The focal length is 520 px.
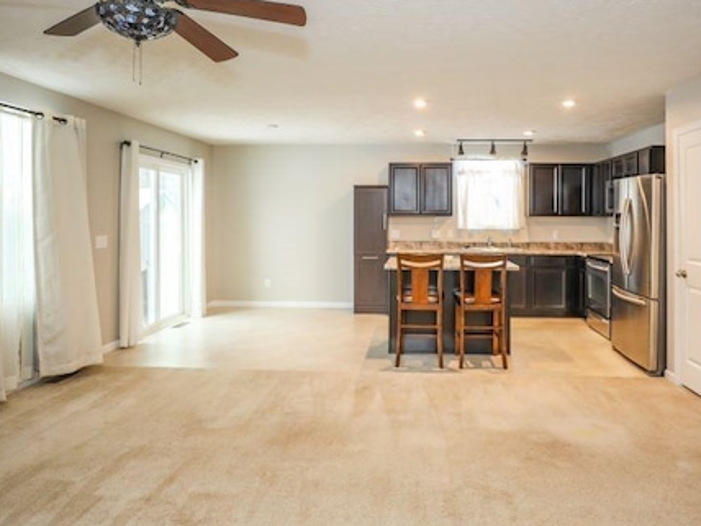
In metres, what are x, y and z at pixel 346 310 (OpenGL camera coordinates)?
(-0.05, -0.69, -7.76)

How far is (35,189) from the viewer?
4.30 metres

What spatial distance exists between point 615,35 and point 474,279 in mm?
2581

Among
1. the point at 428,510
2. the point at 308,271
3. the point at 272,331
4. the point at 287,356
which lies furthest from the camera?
the point at 308,271

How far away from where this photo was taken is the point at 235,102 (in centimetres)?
491

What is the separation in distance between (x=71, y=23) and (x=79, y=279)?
9.59ft

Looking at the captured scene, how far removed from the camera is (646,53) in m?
3.27

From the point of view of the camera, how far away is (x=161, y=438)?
133 inches

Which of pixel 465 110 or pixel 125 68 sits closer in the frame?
pixel 125 68

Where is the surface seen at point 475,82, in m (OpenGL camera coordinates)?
(1.01, 1.45, -4.04)

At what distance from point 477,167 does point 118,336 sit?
513cm

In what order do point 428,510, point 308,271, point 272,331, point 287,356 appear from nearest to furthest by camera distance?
point 428,510
point 287,356
point 272,331
point 308,271

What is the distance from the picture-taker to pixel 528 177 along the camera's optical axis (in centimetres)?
738

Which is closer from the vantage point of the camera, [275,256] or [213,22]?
[213,22]

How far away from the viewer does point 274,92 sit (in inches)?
178

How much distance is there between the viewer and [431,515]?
2.46 metres

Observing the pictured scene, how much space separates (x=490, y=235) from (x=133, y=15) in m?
6.40

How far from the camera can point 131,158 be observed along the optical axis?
5.62 metres

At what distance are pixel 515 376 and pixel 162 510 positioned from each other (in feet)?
10.0

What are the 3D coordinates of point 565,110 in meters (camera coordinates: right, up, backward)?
(2.17, 1.54, -5.05)

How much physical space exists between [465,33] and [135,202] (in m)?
4.13

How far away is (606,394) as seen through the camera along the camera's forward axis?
13.2ft

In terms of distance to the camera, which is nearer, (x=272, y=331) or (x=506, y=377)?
(x=506, y=377)
